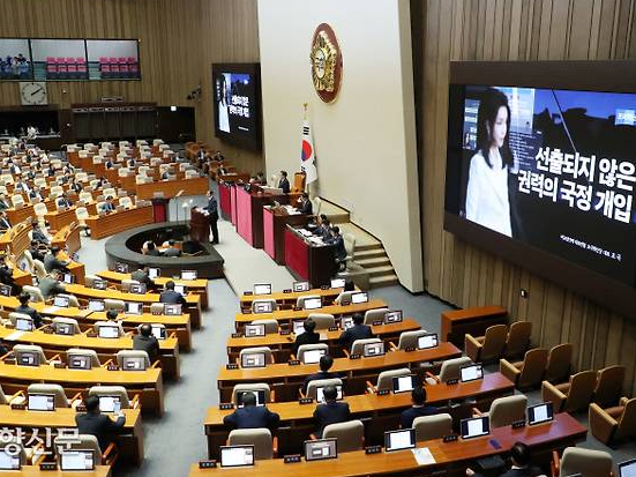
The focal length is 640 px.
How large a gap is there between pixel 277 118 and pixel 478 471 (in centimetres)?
1513

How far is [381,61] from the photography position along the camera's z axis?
41.6ft

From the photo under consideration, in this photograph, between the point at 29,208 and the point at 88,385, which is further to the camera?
the point at 29,208

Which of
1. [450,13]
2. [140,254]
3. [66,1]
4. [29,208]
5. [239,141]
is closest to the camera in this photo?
[450,13]

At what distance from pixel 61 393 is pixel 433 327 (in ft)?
20.5

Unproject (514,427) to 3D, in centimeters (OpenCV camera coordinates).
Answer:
(193, 186, 631)

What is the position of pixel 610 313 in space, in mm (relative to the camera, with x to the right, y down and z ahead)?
(3777, 970, 8282)

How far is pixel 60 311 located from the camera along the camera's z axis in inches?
402

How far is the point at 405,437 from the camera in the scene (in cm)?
590

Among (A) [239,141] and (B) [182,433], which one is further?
(A) [239,141]

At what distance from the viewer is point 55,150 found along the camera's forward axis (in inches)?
1146

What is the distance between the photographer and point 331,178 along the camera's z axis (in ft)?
53.5

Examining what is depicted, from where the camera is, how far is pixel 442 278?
12097 mm

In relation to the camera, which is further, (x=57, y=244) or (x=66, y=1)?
(x=66, y=1)

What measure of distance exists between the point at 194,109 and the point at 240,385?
82.9 ft

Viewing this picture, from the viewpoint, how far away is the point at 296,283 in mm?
11441

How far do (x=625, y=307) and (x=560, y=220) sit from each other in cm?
146

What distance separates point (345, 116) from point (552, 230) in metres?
7.16

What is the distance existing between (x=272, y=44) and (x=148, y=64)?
13.4 metres

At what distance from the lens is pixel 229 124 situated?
78.4 ft

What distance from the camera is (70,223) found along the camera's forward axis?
17.2 meters

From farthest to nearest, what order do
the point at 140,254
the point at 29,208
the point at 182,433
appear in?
1. the point at 29,208
2. the point at 140,254
3. the point at 182,433

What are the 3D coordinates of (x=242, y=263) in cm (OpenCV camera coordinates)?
(-168, 57, 1433)
